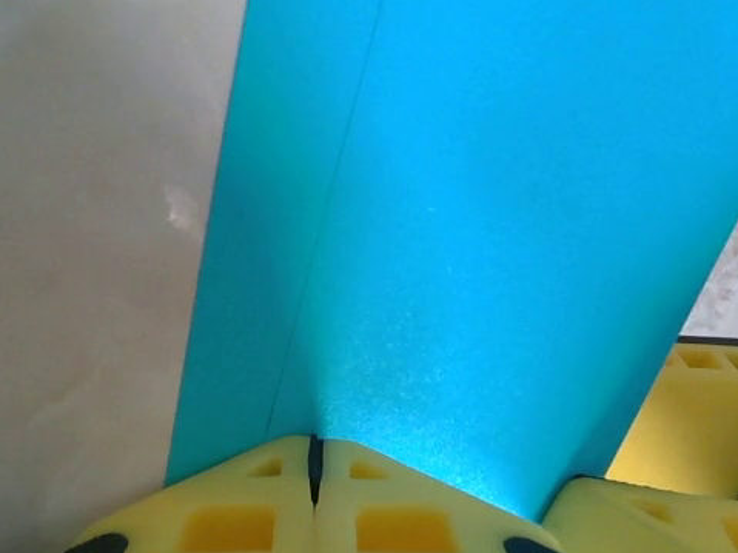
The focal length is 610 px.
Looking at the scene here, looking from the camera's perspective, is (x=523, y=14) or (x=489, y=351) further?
(x=489, y=351)

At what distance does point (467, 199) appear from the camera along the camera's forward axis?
0.268 ft

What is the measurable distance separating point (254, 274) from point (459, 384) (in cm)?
4.4

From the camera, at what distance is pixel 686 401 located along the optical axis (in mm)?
150

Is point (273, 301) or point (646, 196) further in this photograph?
point (646, 196)

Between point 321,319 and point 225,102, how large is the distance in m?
0.033

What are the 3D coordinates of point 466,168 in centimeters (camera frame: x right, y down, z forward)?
(1.2, -1.4, 7.9)

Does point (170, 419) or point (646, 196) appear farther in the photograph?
point (646, 196)

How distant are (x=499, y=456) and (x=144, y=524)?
6.5 centimetres

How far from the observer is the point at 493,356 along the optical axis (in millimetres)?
99

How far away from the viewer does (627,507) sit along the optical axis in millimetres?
107

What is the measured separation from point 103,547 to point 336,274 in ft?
0.129

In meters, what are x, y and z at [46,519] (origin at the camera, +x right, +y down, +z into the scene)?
(-0.035, 0.026, 0.063)

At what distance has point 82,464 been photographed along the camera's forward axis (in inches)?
2.49

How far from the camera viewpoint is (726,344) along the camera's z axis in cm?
16.8

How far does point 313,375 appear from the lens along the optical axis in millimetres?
82

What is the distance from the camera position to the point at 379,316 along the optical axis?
0.083 m

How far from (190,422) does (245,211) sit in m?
0.028

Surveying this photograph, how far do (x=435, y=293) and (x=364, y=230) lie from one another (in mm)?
17

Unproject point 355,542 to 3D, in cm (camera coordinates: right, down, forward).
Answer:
(-0.2, 2.8, 6.4)

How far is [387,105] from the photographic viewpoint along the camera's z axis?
6.7 cm
